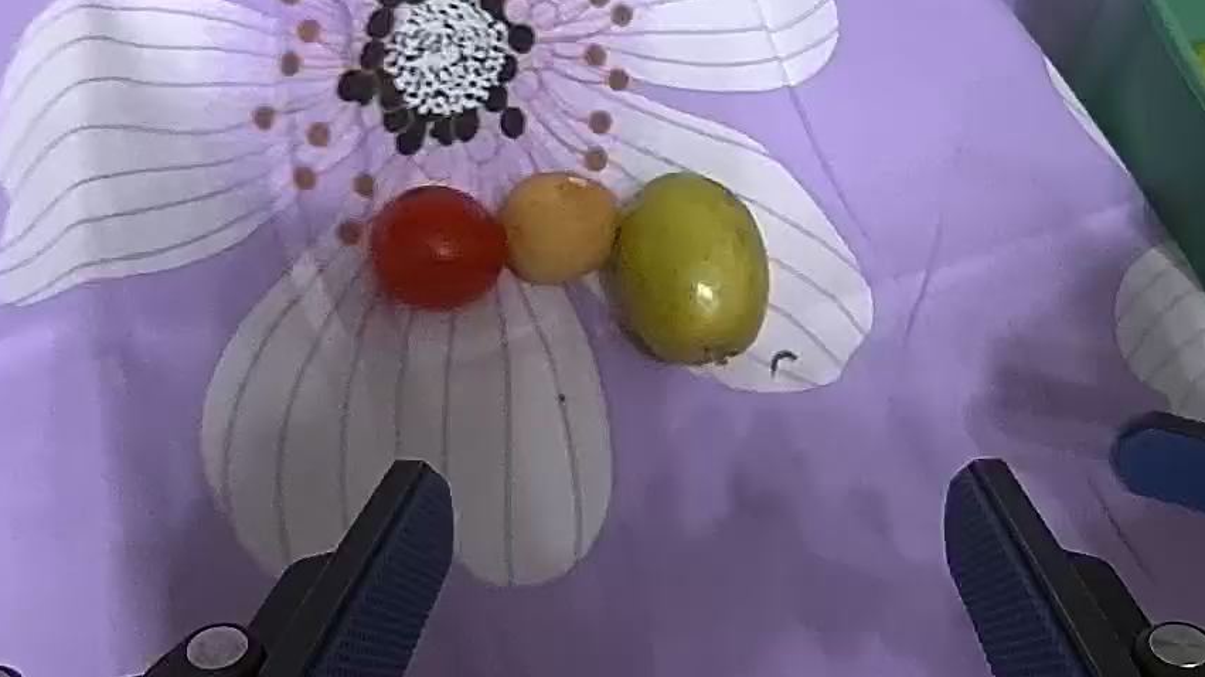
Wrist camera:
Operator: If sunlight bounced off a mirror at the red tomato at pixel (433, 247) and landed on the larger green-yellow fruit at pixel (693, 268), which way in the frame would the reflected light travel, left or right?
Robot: right
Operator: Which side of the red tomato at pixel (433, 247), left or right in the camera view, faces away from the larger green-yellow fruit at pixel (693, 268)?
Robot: left
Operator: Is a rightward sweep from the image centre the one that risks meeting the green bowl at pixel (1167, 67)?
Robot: yes
